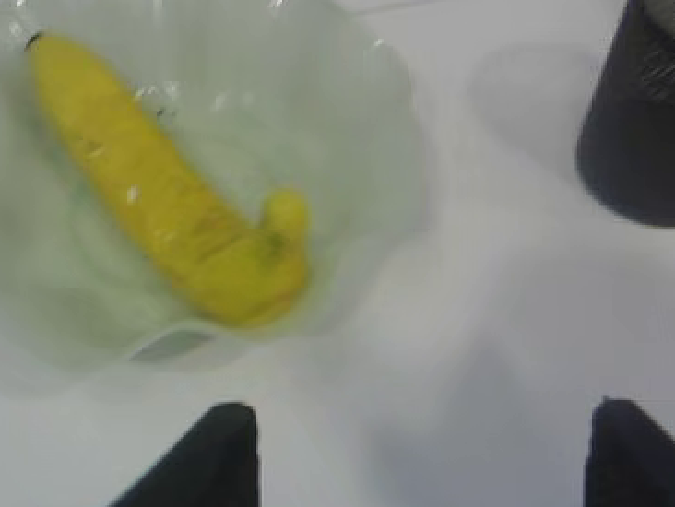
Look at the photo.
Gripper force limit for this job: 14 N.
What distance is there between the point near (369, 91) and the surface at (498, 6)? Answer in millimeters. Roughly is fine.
141mm
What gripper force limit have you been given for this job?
My gripper force limit for this job is 14 N.
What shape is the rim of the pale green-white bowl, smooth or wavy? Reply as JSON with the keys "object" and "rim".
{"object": "bowl", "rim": "wavy"}
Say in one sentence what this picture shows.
A yellow banana-shaped object lies in a pale, wavy-edged bowl on a white surface, with part of a black object at the upper right.
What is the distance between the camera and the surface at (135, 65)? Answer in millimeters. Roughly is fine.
459mm
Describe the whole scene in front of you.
On a white surface, a pale greenish bowl with a wavy edge holds a yellow object shaped like a banana. A dark, rounded object is partly in view at the upper right. The dark tips of my gripper show at the bottom of the view, and the image is a little blurry.
